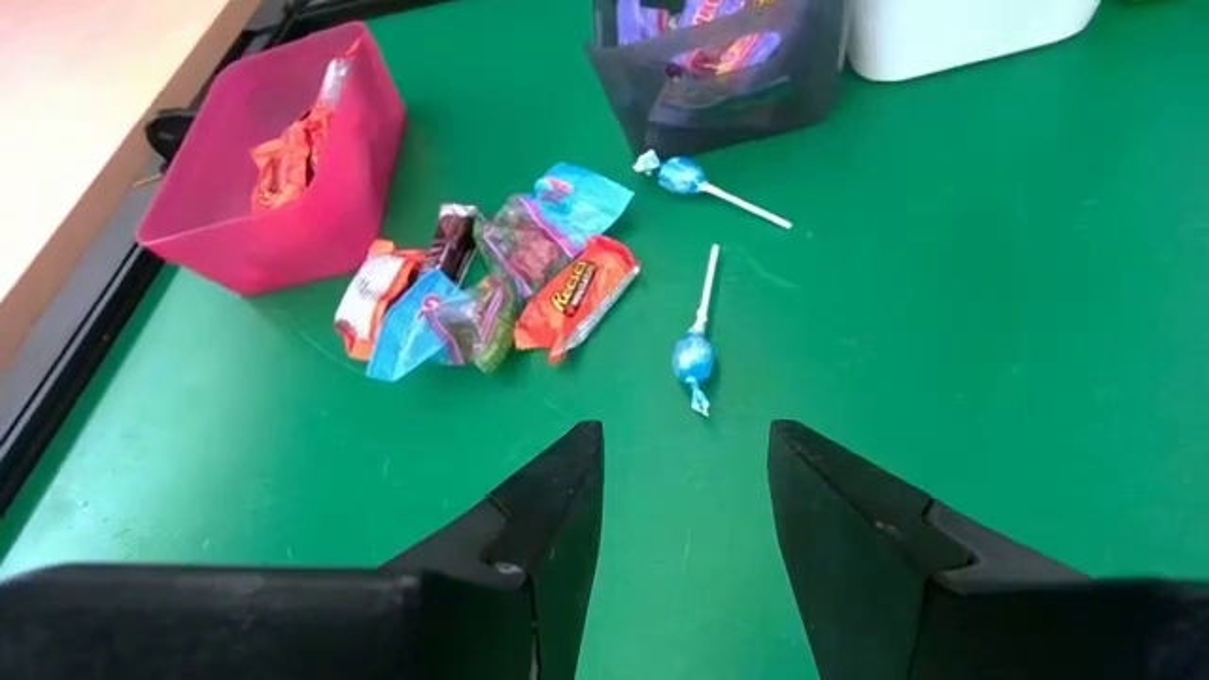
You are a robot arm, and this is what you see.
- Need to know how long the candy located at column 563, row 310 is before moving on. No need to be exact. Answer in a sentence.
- From one end to the other, the candy located at column 563, row 310 is roughly 7 cm.
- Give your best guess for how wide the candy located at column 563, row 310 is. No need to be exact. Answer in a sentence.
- The breadth of the candy located at column 563, row 310 is about 3 cm.
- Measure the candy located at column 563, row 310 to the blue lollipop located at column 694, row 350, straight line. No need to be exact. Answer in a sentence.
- The distance separating the candy located at column 563, row 310 and the blue lollipop located at column 694, row 350 is roughly 7 cm.
